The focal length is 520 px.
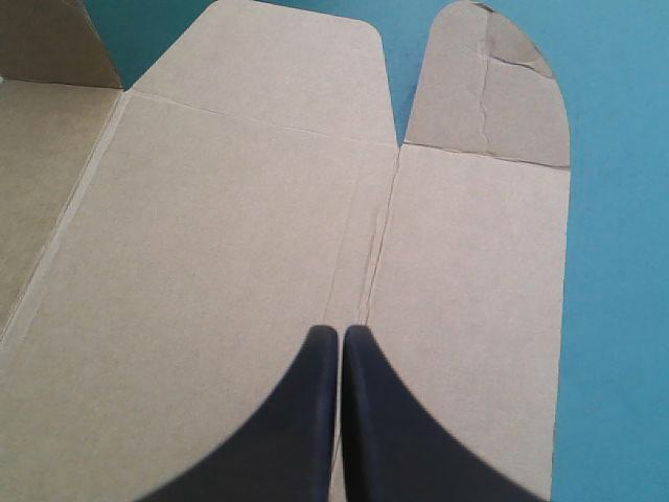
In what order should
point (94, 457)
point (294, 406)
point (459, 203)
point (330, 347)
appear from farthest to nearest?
point (459, 203)
point (94, 457)
point (330, 347)
point (294, 406)

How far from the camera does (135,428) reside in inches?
9.58

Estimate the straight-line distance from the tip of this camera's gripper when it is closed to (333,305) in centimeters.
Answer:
14.5

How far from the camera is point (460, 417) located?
0.817 ft

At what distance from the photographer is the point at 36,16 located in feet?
0.83

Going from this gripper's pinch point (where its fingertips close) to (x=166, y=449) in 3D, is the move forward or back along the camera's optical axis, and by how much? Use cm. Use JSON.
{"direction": "forward", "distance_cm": 11.6}

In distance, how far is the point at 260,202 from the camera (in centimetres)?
29.5

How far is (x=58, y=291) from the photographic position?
0.902 ft

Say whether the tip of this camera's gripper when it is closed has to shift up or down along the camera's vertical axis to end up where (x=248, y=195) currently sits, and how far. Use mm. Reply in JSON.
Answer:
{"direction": "up", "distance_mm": 50}

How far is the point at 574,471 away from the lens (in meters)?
0.24

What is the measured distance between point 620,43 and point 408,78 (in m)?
0.14

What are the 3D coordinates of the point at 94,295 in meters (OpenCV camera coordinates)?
(-0.125, 0.036, 0.273)

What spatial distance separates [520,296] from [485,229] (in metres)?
0.04

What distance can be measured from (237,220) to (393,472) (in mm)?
235

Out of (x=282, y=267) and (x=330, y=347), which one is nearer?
(x=330, y=347)

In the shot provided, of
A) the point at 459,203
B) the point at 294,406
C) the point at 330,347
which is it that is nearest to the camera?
the point at 294,406

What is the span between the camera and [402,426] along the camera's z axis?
78 millimetres

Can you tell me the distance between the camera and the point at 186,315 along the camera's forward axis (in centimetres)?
26.6

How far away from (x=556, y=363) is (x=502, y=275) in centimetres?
5.1

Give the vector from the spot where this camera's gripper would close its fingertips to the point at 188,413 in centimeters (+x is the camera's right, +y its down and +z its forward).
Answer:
(-6.9, 5.6, 12.3)

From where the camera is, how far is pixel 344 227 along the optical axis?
290 millimetres

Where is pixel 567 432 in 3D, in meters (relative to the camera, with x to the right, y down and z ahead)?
(0.111, 0.098, 0.247)

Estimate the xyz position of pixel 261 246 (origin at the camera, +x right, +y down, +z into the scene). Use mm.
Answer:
(-39, 11, 282)

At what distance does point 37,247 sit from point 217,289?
0.346ft

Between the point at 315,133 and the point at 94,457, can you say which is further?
the point at 315,133

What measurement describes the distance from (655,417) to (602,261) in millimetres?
80

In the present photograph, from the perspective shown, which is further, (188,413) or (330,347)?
(188,413)
